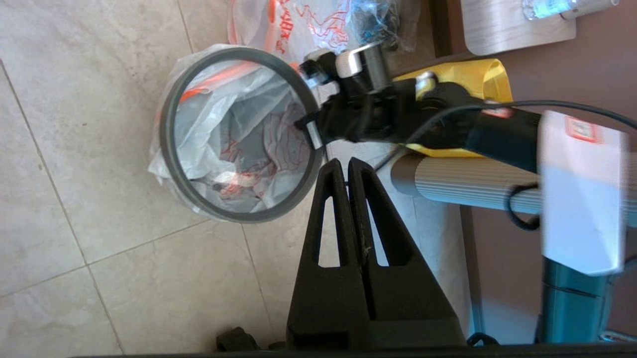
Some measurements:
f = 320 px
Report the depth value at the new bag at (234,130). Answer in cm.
57.0
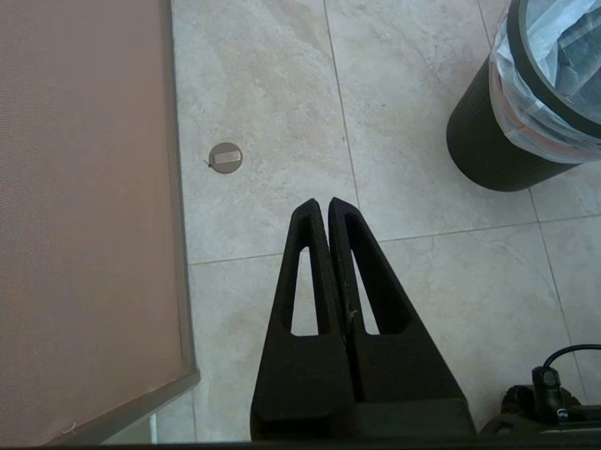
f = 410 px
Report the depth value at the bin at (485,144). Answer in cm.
61.3
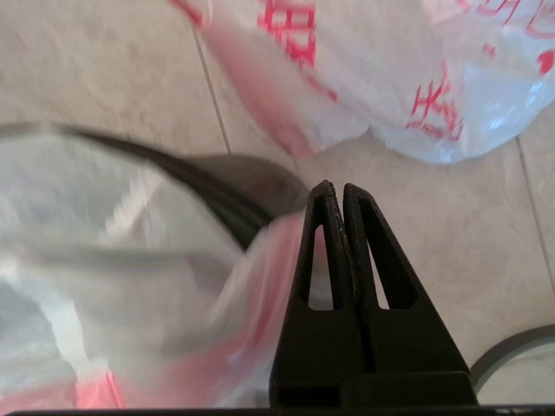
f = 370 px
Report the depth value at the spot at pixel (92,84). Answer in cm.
43.5
